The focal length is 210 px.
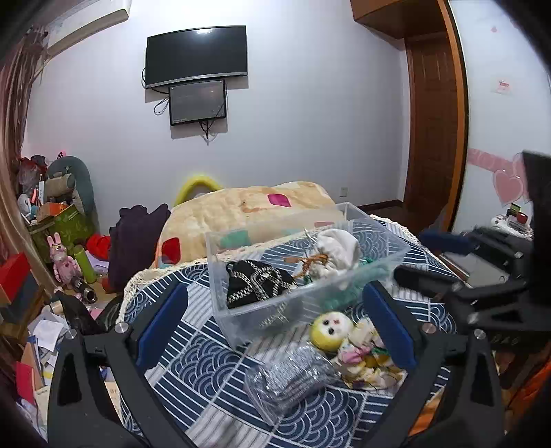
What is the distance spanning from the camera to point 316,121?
5.104 feet

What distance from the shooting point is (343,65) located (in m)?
1.40

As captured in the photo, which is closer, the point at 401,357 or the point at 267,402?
the point at 401,357

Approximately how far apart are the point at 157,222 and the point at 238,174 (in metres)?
0.92

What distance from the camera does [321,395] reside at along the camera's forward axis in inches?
6.20

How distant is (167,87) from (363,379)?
166.3 centimetres

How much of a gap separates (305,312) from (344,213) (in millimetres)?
212

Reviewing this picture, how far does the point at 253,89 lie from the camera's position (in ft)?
4.29

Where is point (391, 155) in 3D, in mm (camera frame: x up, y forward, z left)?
(723, 1940, -1237)

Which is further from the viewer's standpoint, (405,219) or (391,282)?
(405,219)

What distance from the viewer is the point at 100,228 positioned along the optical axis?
1.31 meters

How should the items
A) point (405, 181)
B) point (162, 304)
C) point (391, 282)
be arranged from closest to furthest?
point (162, 304)
point (391, 282)
point (405, 181)

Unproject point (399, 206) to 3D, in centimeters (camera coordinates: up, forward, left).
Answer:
(19.9, 220.5, -147.3)

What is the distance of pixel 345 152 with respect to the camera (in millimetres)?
1759

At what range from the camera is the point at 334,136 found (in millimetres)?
1661

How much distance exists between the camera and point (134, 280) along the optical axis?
1.083ft

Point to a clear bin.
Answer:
[303, 272]

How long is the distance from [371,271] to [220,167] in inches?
56.51

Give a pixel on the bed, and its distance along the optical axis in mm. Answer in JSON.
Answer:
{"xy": [193, 358], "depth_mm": 204}
